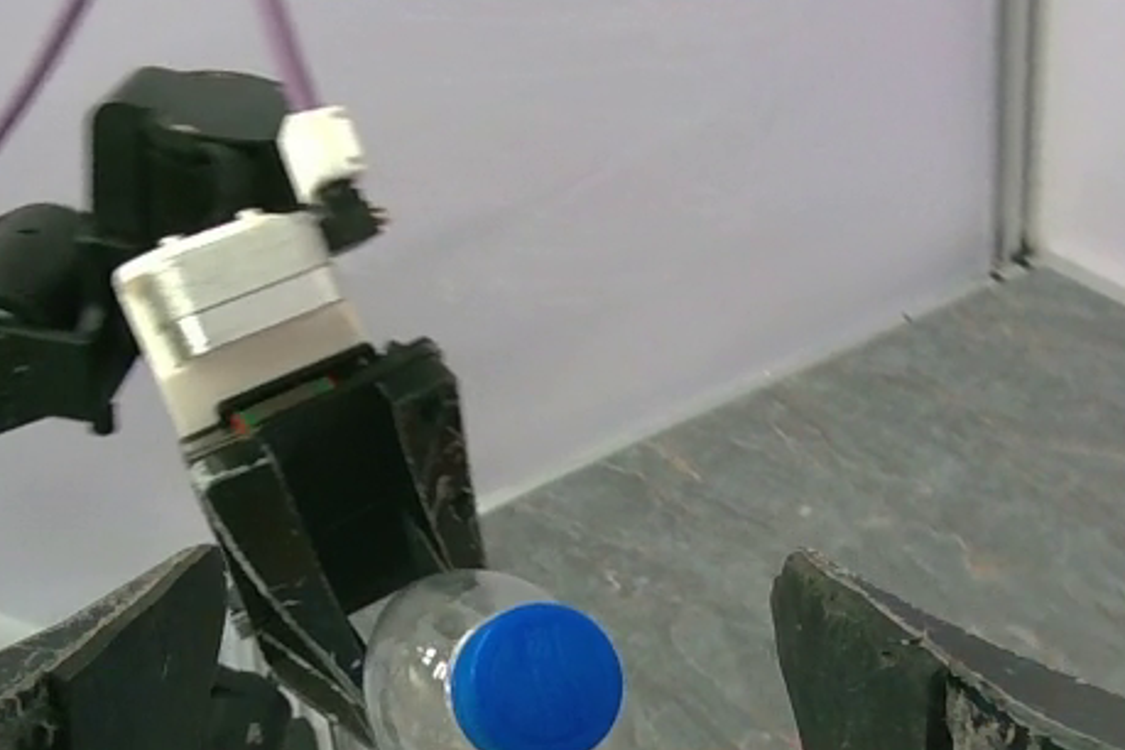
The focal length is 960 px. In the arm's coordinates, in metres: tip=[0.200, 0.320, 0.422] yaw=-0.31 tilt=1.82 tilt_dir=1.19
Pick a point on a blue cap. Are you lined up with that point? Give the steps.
Blue cap: at (540, 672)
Spot straight below the gripper: (563, 733)
Error right in the image: about -0.002 m
Error up in the image: about 0.009 m
Image right, in the arm's axes = (cos(yaw), sin(yaw)) = (cos(-0.31), sin(-0.31)) = (0.952, -0.305)
Image up, in the arm's axes = (-sin(yaw), cos(yaw)) = (0.305, 0.952)
Move = error right * image right + error up * image up = -0.002 * (0.952, -0.305) + 0.009 * (0.305, 0.952) = (0.001, 0.009) m
Target = tip + move = (0.200, 0.320) + (0.001, 0.009) = (0.201, 0.329) m
Length of the move = sqrt(0.001^2 + 0.009^2) = 0.009 m
Lined up (within 0.02 m)? 0.009 < 0.02, so yes
